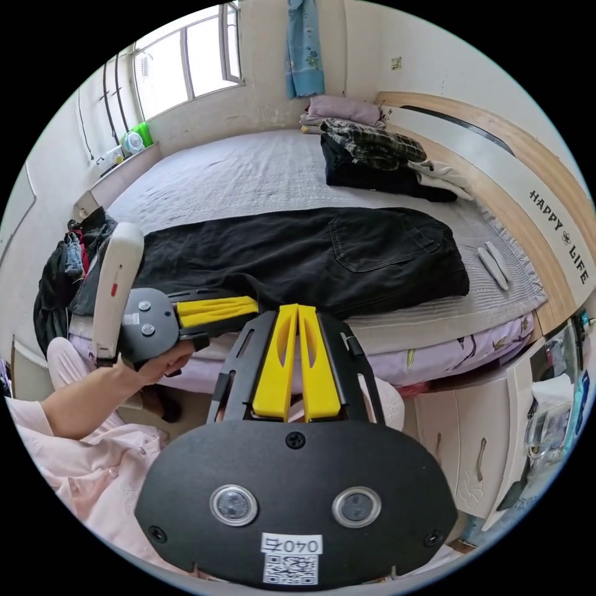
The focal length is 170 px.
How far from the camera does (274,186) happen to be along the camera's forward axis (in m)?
0.559

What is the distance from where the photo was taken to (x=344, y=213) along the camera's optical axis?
1.195 feet

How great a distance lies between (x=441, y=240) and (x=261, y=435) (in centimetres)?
42.2

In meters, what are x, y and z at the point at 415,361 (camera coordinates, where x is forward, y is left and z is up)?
(0.262, -0.213, -0.105)

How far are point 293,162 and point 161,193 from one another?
75.9 cm

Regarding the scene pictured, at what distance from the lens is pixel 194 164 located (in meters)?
0.904

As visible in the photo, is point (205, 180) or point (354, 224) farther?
point (205, 180)

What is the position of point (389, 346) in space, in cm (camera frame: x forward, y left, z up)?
(27.1, -15.9, -7.3)

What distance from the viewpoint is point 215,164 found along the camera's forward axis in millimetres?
807

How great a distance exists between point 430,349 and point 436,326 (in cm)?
5.0

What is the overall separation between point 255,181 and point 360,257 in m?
0.587

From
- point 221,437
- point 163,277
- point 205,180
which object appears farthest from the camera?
point 205,180

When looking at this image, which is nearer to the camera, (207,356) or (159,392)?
(207,356)

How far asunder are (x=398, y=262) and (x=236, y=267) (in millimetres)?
299

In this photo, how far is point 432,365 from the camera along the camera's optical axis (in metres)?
0.260

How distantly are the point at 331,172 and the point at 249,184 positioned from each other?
1.061 feet

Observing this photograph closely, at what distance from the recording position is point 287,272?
1.005 ft

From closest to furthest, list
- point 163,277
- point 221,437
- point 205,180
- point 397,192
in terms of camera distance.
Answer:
point 221,437 < point 163,277 < point 397,192 < point 205,180

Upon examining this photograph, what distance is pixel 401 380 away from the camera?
0.266 meters

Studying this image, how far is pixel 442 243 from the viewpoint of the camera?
0.268 metres

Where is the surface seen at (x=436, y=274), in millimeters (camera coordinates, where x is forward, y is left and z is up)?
(258, -257, 54)

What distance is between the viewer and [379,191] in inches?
21.19

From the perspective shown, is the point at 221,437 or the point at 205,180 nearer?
the point at 221,437
